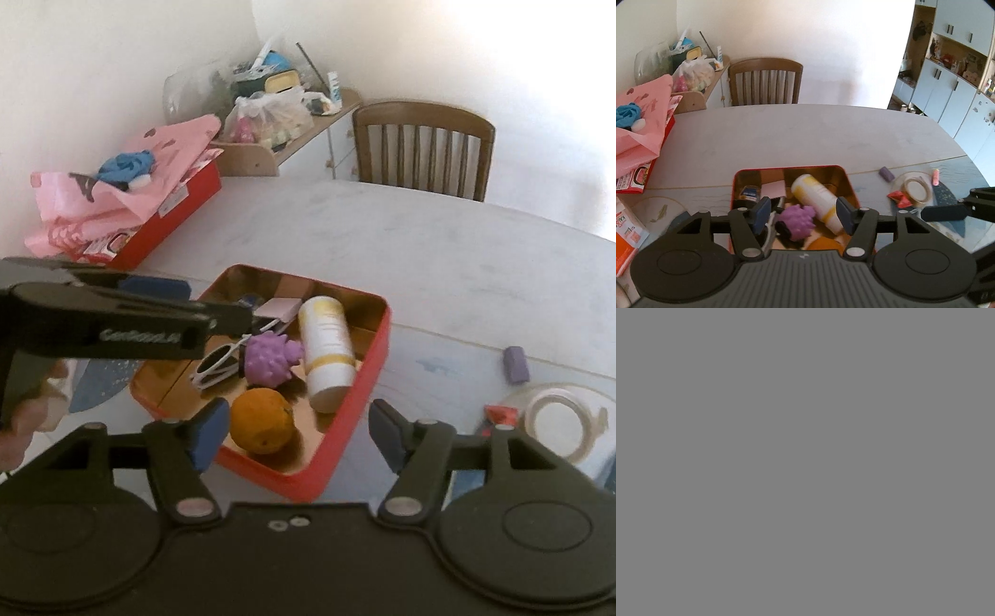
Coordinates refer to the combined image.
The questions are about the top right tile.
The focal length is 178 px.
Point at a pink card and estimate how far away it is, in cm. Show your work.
Position in the image: (773, 188)
Endpoints: (760, 190), (785, 188)
Span in the image = sqrt((785 - 760)**2 + (190 - 188)**2) = 25 px
Physical span ~ 4.3 cm
Distance = focal length * physical span / span in the image = 178 * 4.3 / 25 = 30.6 cm
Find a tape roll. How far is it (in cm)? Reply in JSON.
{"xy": [915, 190], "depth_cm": 32.7}
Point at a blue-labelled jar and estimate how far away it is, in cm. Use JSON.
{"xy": [750, 193], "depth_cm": 28.1}
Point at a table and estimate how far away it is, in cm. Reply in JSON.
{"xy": [793, 137], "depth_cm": 44.1}
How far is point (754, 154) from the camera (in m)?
0.385
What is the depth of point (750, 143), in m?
0.409
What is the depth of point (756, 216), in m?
0.096
